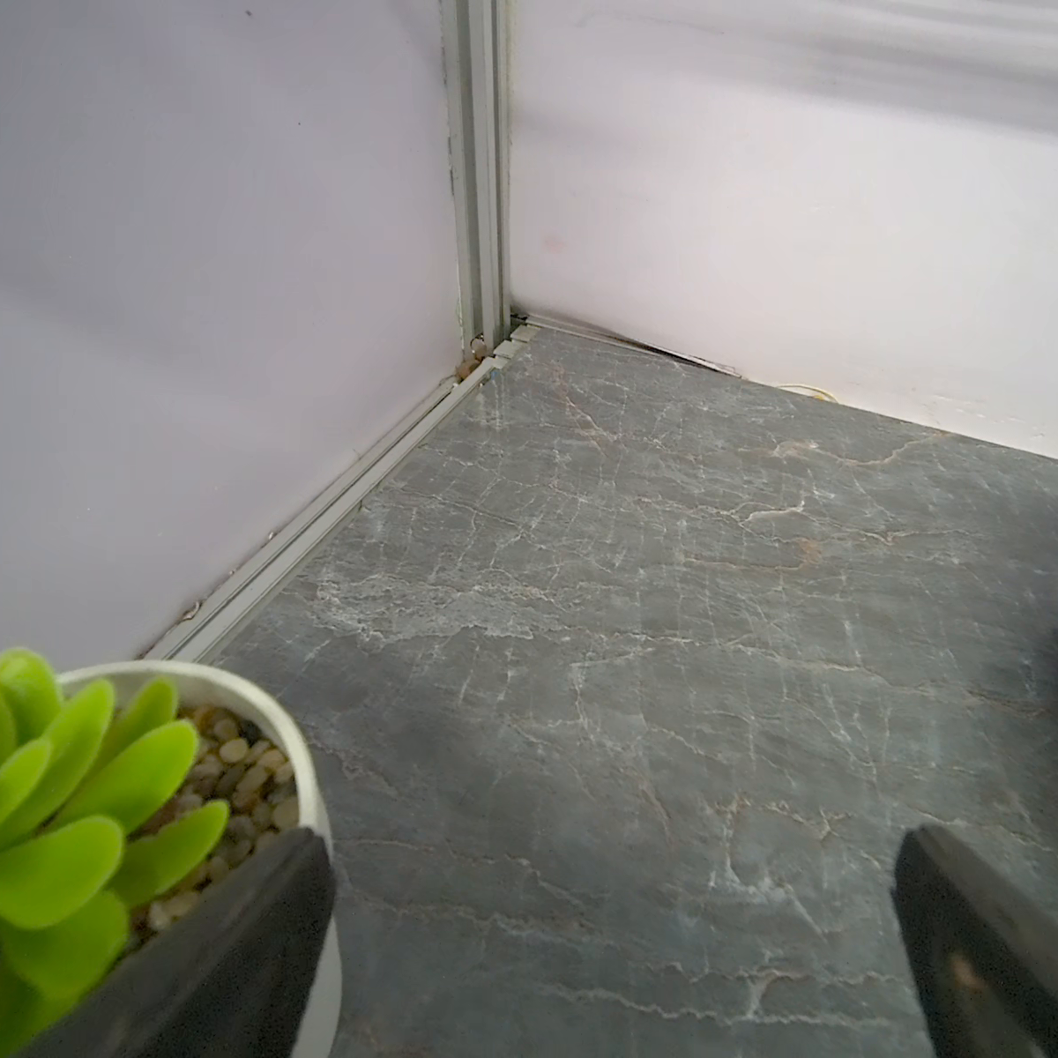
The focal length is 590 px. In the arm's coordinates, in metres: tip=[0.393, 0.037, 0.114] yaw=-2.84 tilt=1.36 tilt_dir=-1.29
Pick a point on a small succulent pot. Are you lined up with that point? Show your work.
Small succulent pot: at (204, 685)
Going straight down, the gripper lands at: (566, 1036)
Gap right in the picture ≈ -0.086 m
Gap up in the picture ≈ 0.038 m
Picture right, in the arm's axes = (cos(yaw), sin(yaw)) = (cos(-2.84), sin(-2.84)) = (-0.955, -0.297)
Picture up, in the arm's axes = (-sin(yaw), cos(yaw)) = (0.297, -0.955)
Move = gap right · picture right + gap up · picture up = -0.086 · (-0.955, -0.297) + 0.038 · (0.297, -0.955) = (0.093, -0.011) m
Goal = tip + move = (0.393, 0.037) + (0.093, -0.011) = (0.486, 0.026) m
Length of the move = √(0.093² + (-0.011)²) = 0.094 m
Lined up (within 0.02 m)? 0.094 ≥ 0.02, so no
